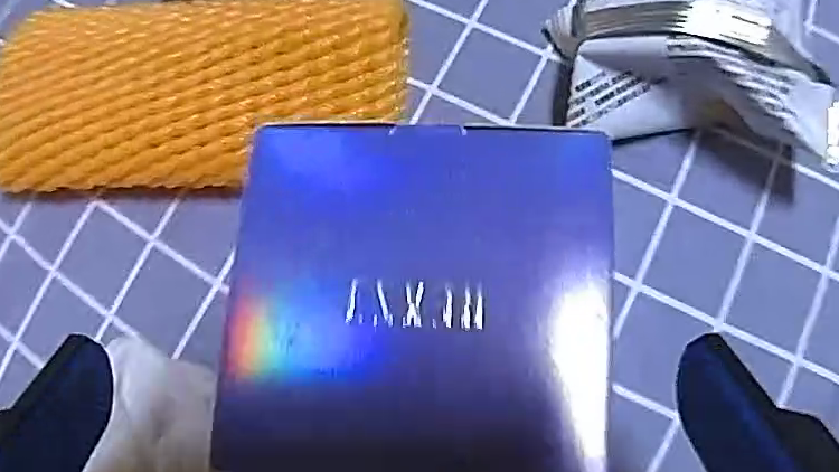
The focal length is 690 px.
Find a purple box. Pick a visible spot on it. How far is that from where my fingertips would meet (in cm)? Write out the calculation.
Where the fingertips would meet: pixel (397, 341), depth: about 12.9 cm
Purple box: pixel (422, 280), depth: about 13.1 cm
Forward = object depth - fingertip depth = 13.1 - 12.9 = 0.2 cm
Right of the fingertips: about 0.5 cm
Down from the fingertips: about -1.2 cm
Distance = sqrt(forward^2 + right^2 + down^2) = sqrt(0.2^2 + 0.5^2 + (-1.2)^2) = 1.3 cm
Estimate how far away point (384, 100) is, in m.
0.187
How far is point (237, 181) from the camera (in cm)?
19.5
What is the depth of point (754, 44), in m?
0.159
